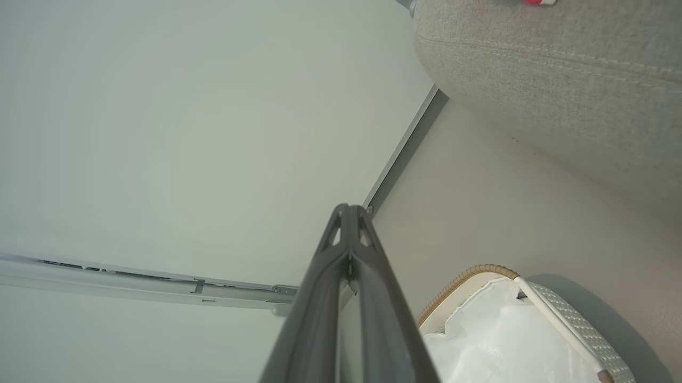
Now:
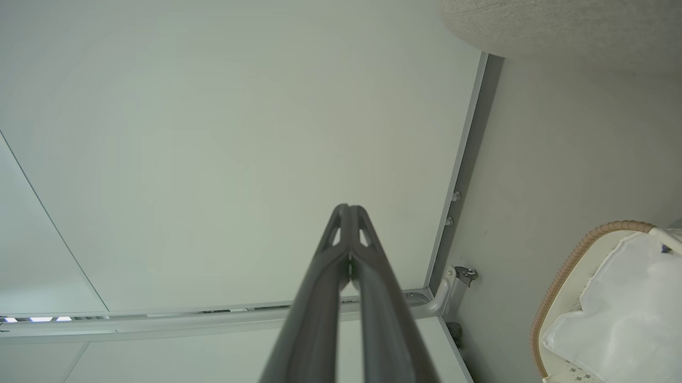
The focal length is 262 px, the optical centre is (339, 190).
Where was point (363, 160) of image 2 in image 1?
[296, 146]
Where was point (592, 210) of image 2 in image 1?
[473, 251]
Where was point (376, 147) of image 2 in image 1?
[313, 138]
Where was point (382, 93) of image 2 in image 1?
[335, 88]
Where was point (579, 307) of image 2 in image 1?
[443, 330]
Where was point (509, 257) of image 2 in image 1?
[397, 274]
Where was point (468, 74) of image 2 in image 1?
[414, 103]
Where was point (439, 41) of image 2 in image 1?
[401, 62]
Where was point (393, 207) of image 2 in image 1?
[311, 202]
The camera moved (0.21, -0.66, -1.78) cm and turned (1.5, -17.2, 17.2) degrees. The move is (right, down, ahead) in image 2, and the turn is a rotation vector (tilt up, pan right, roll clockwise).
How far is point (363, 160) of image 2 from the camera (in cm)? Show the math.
Match in image 1: (296, 146)
Lens distortion: small
With the camera's turn undone = (296, 146) rotated by (-1.5, 17.2, -17.2) degrees = (364, 156)
Parallax in y = 156 - 160 = -4 px, too small to triangulate
Depth by eye ~ 69.7 cm
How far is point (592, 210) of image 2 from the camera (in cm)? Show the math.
Match in image 1: (473, 251)
Lens distortion: too large to triangulate
Depth by eye ~ 43.0 cm
